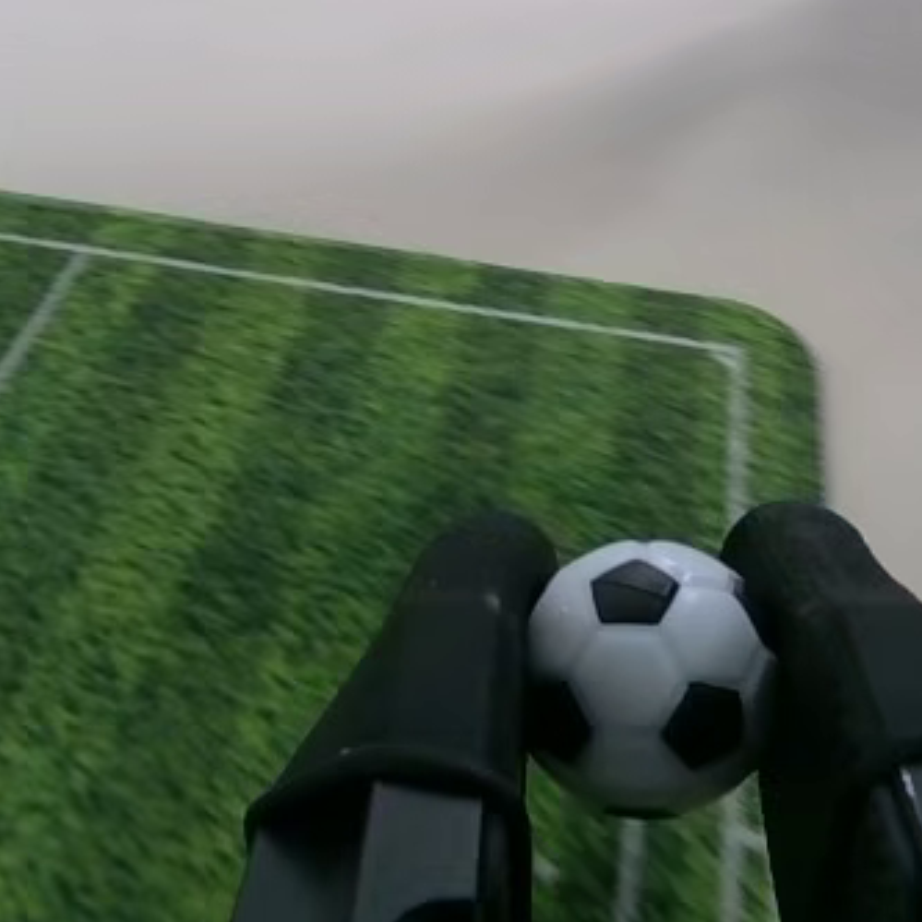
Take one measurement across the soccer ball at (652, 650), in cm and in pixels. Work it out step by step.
Actual size ≈ 2.1 cm
Edges: (652, 541), (652, 815)
Size in the image = 815 − 541 = 274 px
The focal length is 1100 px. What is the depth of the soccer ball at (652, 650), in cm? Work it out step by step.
Depth = focal length × actual size / size in the image = 1100 × 2.1 / 274 = 8.4 cm
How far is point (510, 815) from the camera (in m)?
0.06
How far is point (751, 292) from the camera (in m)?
0.20
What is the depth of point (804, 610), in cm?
7.8
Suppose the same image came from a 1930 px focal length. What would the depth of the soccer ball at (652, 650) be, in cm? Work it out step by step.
Depth = focal length × actual size / size in the image = 1930 × 2.1 / 274 = 14.8 cm
